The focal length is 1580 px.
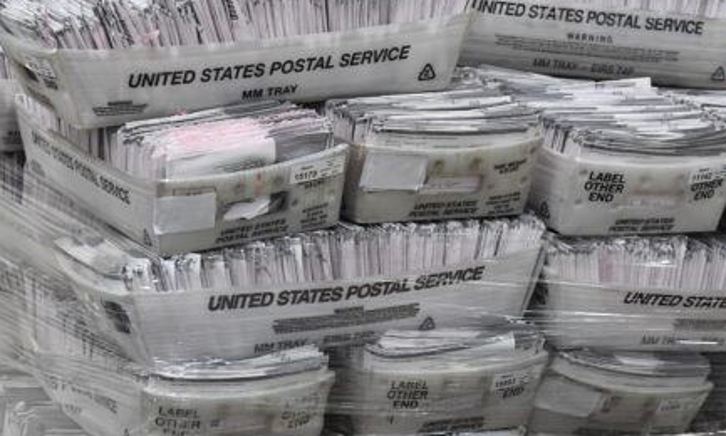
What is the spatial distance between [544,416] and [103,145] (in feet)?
2.40

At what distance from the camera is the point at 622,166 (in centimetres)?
219

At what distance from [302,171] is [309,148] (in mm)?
35

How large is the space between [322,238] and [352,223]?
84 mm

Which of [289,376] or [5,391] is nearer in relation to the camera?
[289,376]

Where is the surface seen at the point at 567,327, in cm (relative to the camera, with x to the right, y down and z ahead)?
(29, 15, 222)

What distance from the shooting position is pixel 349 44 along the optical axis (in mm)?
2118

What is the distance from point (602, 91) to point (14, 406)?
1.00 m

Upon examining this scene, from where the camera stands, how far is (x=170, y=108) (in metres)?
2.03

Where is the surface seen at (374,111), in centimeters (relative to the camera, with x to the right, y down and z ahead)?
(2, -14, 211)

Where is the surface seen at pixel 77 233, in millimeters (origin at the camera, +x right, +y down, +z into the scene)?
(-384, 21, 2149)

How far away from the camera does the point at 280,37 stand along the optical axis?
81.3 inches

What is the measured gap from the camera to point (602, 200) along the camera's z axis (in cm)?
221

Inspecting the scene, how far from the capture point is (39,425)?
227cm

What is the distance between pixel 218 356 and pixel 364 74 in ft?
1.45

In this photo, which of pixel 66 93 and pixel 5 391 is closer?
pixel 66 93

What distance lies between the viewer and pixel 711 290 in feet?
7.41

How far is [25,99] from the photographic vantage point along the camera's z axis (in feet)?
7.55

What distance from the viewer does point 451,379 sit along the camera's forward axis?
2088 mm

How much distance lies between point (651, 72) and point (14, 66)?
1.03 meters
